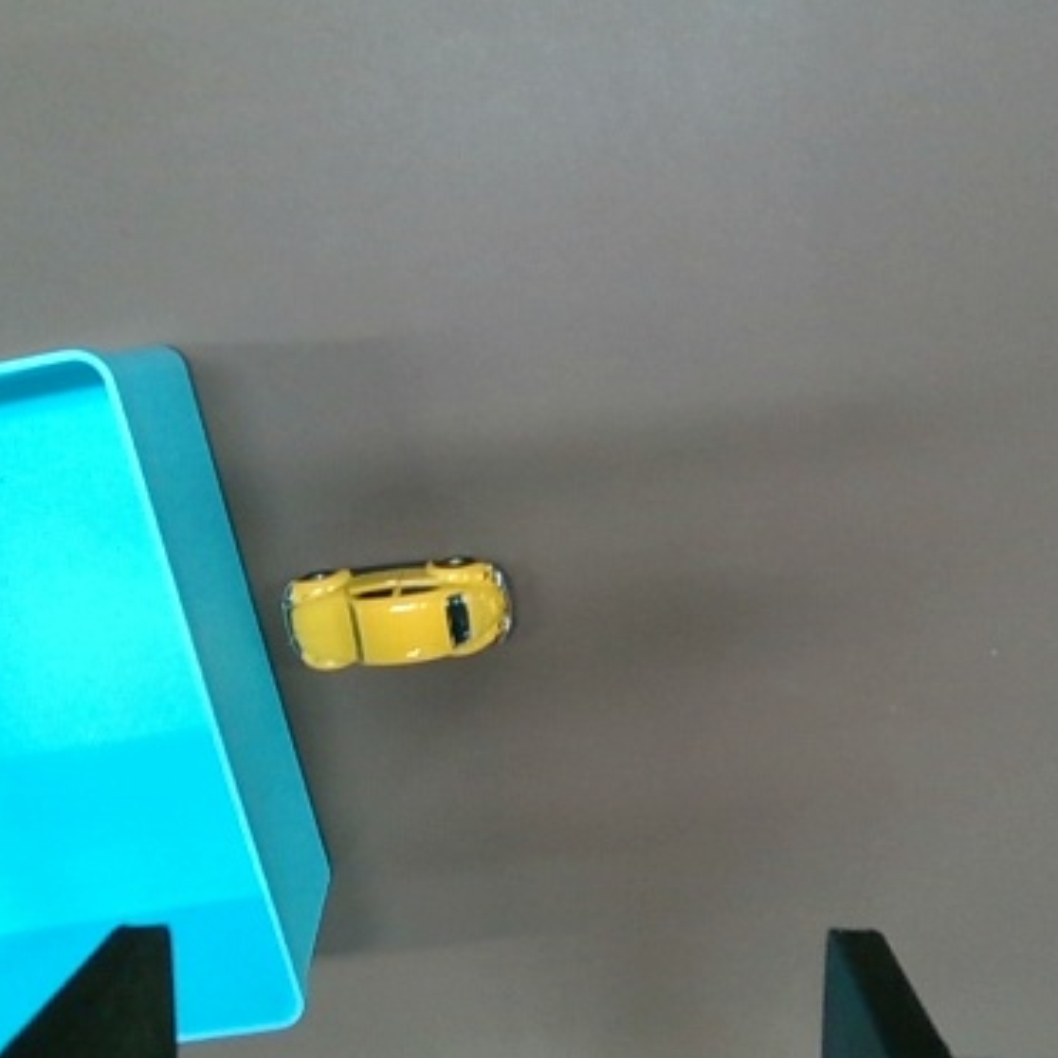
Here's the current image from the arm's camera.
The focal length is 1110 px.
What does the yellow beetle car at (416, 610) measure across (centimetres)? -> 4.7 centimetres.
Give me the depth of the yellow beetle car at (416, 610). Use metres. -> 0.512 metres.
